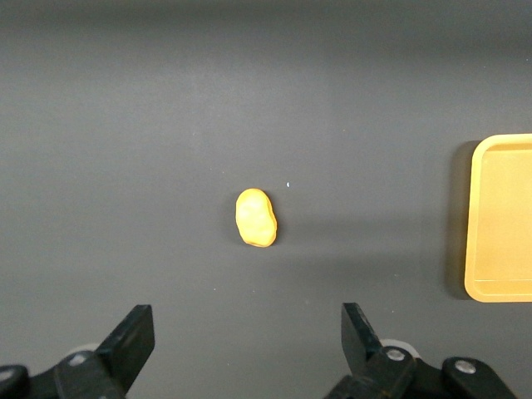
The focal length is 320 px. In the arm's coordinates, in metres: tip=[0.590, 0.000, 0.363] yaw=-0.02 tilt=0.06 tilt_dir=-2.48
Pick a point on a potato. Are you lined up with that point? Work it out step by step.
Potato: pixel (257, 218)
Where the gripper would land: (272, 217)
Error right in the picture: about -0.022 m
Error up in the picture: about 0.000 m
Picture right, in the arm's axes = (cos(yaw), sin(yaw)) = (cos(-0.02), sin(-0.02)) = (1.000, -0.020)
Picture up, in the arm's axes = (-sin(yaw), cos(yaw)) = (0.020, 1.000)
Move = error right * picture right + error up * picture up = -0.022 * (1.000, -0.020) + 0.000 * (0.020, 1.000) = (-0.022, 0.000) m
Goal = tip + move = (0.590, 0.000) + (-0.022, 0.000) = (0.568, 0.000) m
Distance to move = sqrt((-0.022)^2 + 0.000^2) = 0.022 m
Lined up (within 0.02 m)? 0.022 >= 0.02, so no
